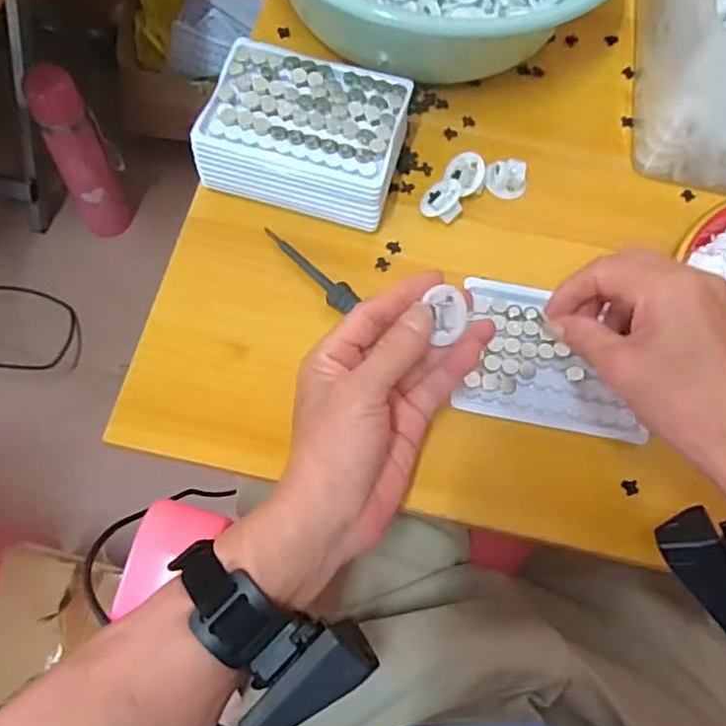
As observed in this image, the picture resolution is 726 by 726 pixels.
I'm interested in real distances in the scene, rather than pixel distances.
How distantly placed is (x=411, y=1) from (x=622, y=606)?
47.1 centimetres

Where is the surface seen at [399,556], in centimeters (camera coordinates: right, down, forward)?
(2.5, 13.2, 43.8)

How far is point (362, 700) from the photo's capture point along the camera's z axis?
1.169 feet

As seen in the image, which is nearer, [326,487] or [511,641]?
[326,487]

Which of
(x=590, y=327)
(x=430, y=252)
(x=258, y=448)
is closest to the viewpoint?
(x=590, y=327)

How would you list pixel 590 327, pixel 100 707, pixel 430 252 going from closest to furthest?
pixel 100 707 → pixel 590 327 → pixel 430 252

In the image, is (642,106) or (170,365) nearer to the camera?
(170,365)

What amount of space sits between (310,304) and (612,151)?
269 millimetres

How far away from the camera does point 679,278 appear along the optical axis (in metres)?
0.307

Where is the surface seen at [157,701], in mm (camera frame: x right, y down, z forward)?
(-92, 152, 287)

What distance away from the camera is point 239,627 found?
29.8cm

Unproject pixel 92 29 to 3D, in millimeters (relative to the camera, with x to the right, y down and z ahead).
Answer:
(-404, -499, 946)

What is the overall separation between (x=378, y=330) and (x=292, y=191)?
0.437 ft

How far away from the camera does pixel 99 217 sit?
884 millimetres

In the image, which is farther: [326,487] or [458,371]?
[458,371]

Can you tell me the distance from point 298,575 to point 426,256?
0.238 meters

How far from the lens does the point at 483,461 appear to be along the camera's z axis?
0.416 metres

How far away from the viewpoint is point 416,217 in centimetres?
45.7

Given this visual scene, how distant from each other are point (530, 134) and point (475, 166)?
75 millimetres

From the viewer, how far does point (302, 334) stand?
0.427 metres

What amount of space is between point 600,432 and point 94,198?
0.731 meters

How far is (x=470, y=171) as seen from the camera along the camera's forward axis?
18.05 inches

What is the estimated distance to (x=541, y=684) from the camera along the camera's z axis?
0.367 meters
